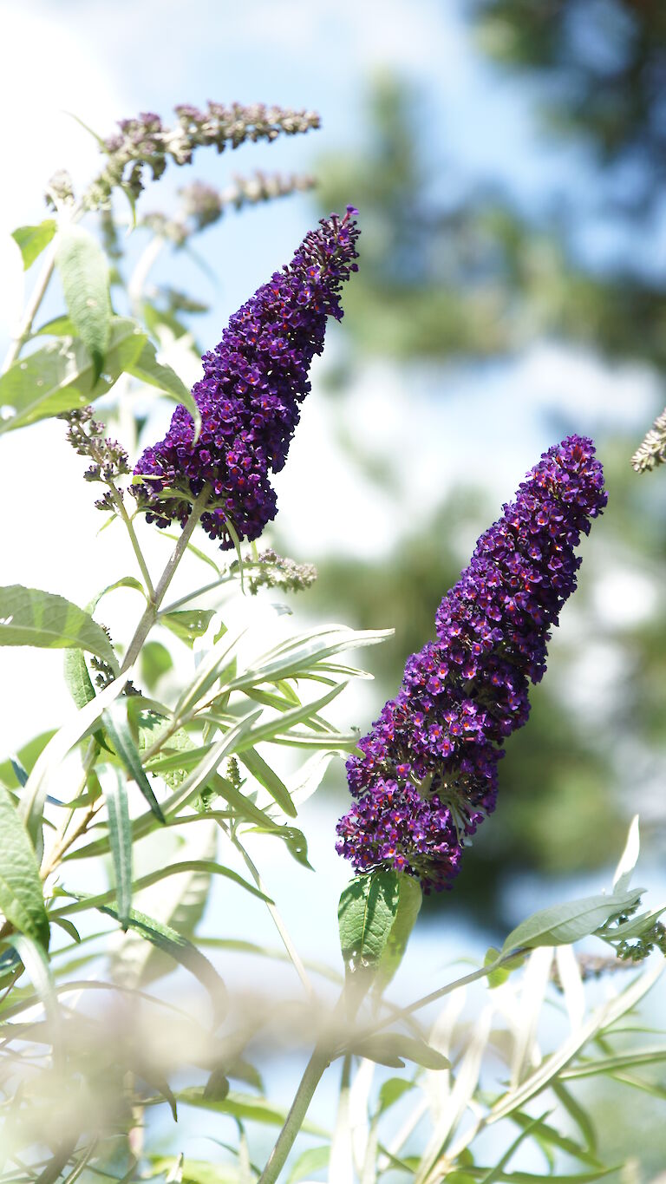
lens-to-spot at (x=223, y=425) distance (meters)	0.576
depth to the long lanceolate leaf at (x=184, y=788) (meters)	0.511
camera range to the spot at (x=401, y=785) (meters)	0.585
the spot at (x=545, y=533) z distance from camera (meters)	0.584
